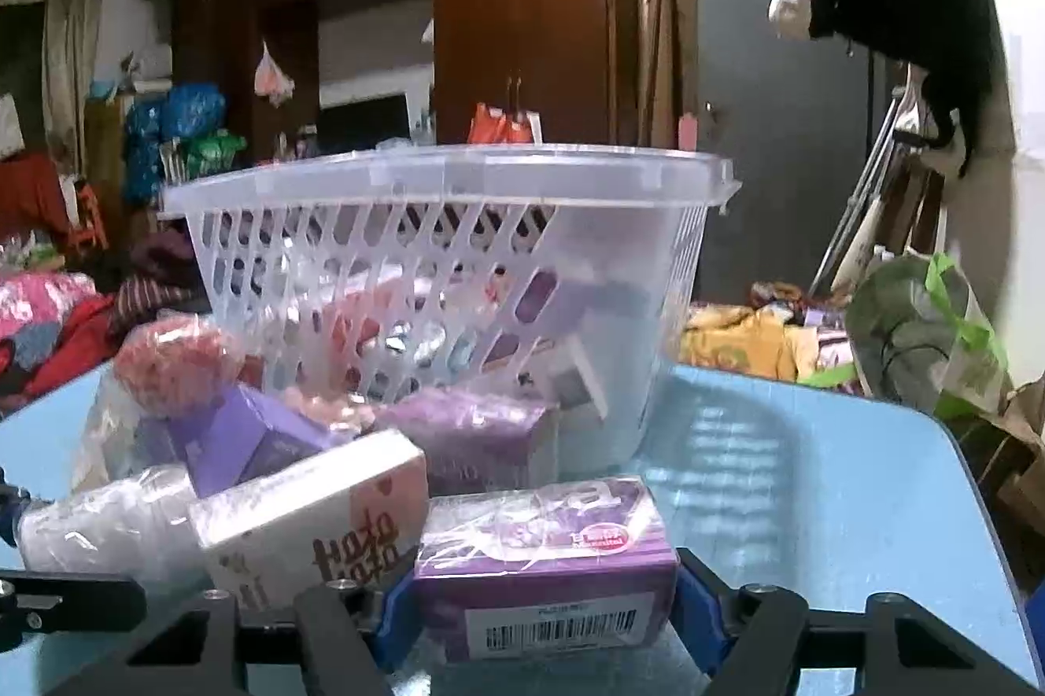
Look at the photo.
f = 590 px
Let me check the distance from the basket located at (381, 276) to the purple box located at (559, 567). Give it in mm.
~155mm
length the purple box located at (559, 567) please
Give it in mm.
~53mm
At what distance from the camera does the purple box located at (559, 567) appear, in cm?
~11.5cm
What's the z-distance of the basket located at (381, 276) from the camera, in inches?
~8.8in
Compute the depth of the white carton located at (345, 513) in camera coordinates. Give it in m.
~0.154m
